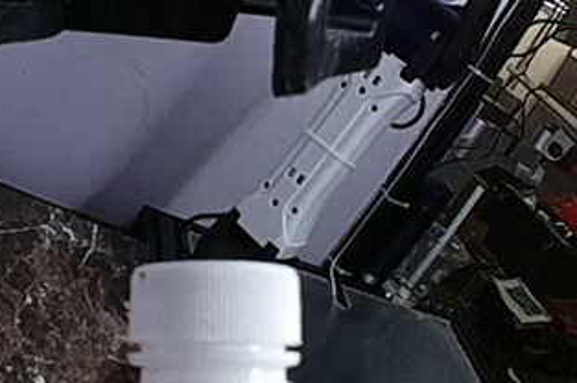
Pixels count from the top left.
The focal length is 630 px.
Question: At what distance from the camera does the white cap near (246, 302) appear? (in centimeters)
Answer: Roughly 8.2 centimetres.

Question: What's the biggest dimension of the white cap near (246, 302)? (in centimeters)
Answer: Roughly 2.4 centimetres.

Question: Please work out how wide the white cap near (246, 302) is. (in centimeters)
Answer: Roughly 1.1 centimetres.

